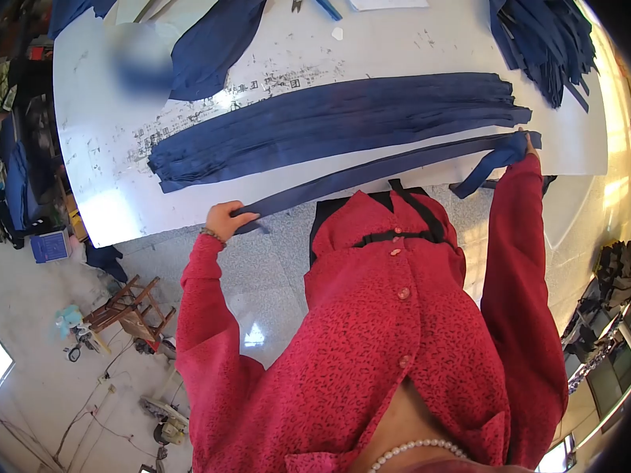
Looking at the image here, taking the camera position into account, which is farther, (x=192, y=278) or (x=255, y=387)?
(x=192, y=278)

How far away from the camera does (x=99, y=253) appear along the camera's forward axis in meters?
1.672

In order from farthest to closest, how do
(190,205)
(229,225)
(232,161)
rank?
(190,205) → (232,161) → (229,225)

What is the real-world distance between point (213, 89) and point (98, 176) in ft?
2.000

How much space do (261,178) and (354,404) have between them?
0.580 metres

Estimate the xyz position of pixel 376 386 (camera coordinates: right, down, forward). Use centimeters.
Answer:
(5.3, 12.3, 16.7)

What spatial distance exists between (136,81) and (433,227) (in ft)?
2.835

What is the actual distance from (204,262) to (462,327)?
15.74 inches

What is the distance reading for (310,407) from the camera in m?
0.158

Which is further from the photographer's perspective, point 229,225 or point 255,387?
point 229,225

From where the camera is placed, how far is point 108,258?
178.6 cm

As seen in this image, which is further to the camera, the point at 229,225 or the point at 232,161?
the point at 232,161

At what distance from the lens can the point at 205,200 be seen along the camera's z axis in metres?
0.648

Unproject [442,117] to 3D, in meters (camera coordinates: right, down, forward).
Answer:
(0.314, -0.285, 0.477)

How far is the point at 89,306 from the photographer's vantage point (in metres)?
1.628

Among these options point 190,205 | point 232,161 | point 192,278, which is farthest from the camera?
point 190,205

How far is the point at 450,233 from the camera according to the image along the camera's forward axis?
0.421m

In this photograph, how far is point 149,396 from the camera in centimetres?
185.0

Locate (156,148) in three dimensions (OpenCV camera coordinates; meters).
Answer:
(-0.466, -0.264, 0.571)

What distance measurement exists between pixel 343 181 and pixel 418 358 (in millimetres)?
362

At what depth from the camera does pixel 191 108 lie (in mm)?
529

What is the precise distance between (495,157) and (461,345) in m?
0.466

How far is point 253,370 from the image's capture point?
10.19 inches
